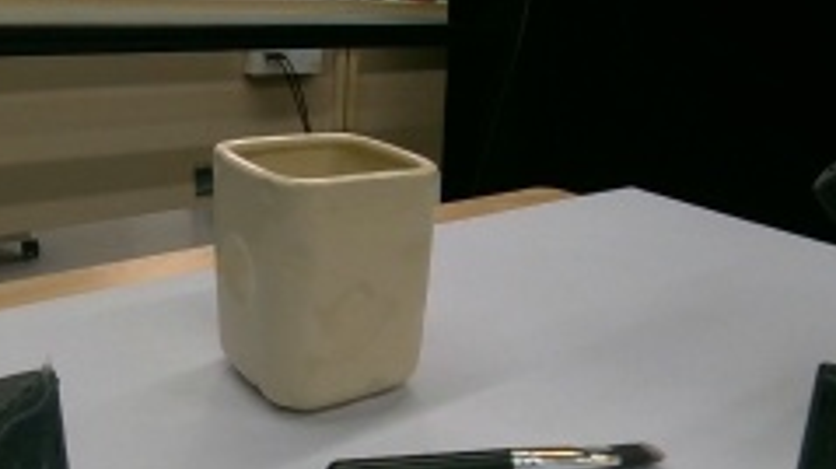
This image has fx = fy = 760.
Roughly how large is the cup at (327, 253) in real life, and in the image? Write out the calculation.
True size ≈ 13.3 cm
Opposite edges: (327, 134), (327, 407)
Size in the image = 407 - 134 = 273 px
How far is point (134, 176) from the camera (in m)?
1.56
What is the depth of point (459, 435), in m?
0.34
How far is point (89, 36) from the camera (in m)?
1.08
